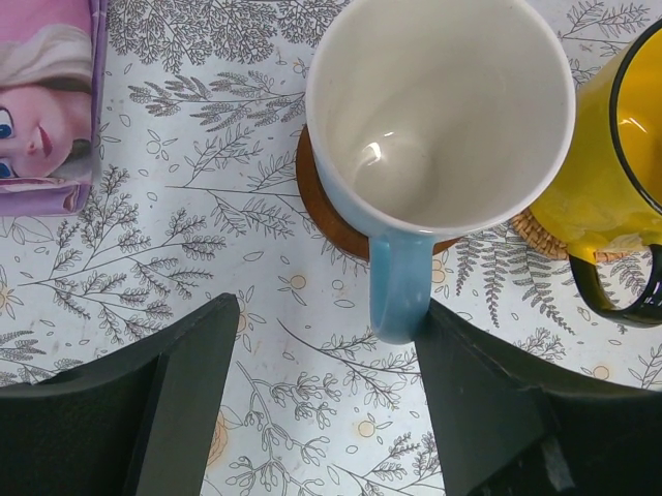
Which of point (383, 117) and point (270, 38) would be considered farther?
point (270, 38)

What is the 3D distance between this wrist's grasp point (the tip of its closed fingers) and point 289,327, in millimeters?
81

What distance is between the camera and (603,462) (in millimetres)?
52

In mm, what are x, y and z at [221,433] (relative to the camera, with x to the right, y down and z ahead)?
(-61, 99, 220)

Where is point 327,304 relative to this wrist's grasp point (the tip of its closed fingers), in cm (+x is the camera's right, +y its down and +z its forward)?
(0.0, 1.0, 7.6)

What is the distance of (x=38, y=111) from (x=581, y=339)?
1.051 ft

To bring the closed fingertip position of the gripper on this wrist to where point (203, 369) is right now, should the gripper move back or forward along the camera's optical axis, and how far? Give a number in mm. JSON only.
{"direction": "back", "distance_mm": 38}

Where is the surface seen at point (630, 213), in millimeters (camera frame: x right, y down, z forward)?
(110, -15, 147)

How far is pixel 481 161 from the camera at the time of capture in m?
0.169

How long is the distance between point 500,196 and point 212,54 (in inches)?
7.50

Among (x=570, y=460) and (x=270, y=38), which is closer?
(x=570, y=460)

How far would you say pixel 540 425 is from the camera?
6.1 cm

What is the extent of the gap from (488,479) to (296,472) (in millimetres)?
164

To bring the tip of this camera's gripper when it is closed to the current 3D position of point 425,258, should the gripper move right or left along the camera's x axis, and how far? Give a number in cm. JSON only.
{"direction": "right", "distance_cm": 3.3}

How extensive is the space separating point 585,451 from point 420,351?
85 millimetres

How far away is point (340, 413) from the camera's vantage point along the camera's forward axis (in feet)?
0.723

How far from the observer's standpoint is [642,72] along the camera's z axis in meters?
0.180

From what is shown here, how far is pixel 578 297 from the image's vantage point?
0.736 feet

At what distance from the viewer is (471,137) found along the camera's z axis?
176 millimetres

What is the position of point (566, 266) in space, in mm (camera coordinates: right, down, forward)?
(132, 7, 226)

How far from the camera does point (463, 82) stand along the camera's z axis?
160mm

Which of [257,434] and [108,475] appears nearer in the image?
[108,475]

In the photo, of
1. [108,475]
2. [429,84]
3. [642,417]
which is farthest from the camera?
[429,84]

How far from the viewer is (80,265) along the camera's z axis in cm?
22.7

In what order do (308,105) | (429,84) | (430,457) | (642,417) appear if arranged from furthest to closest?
(430,457), (429,84), (308,105), (642,417)

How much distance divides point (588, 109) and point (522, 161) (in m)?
0.044

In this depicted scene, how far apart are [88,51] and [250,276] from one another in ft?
0.502
